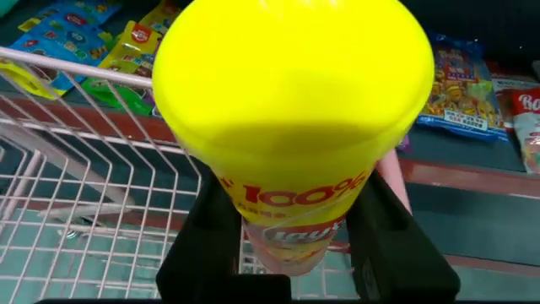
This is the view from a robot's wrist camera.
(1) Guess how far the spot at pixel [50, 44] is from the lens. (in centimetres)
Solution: ~40.7 centimetres
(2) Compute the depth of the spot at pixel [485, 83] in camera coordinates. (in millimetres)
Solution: ~495 millimetres
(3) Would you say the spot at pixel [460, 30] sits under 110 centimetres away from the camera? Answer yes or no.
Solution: yes
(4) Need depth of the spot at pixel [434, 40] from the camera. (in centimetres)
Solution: ~53.9 centimetres
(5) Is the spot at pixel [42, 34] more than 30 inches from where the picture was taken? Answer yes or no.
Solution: no
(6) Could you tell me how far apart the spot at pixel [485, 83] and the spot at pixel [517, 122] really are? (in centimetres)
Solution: ~8.8 centimetres
